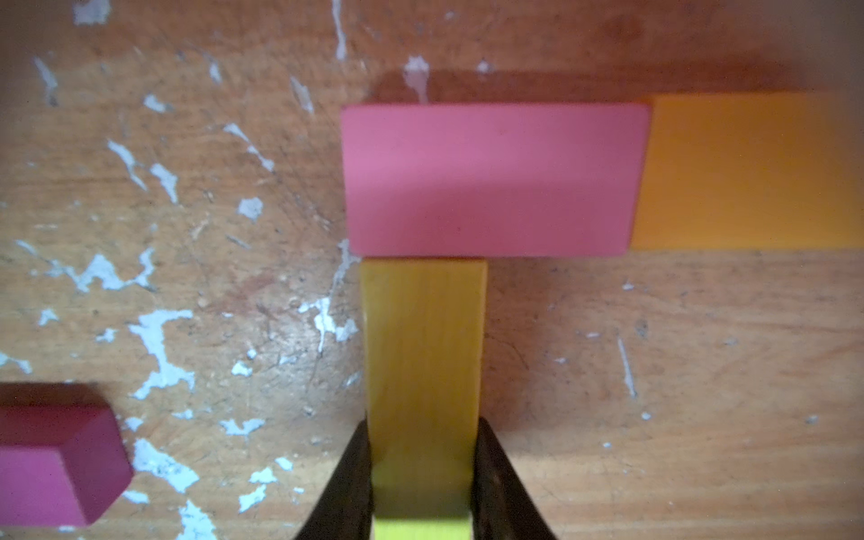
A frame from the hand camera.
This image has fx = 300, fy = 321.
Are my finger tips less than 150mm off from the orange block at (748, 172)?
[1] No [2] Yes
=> 2
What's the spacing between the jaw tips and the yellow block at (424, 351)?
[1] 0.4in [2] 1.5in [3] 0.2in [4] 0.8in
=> 2
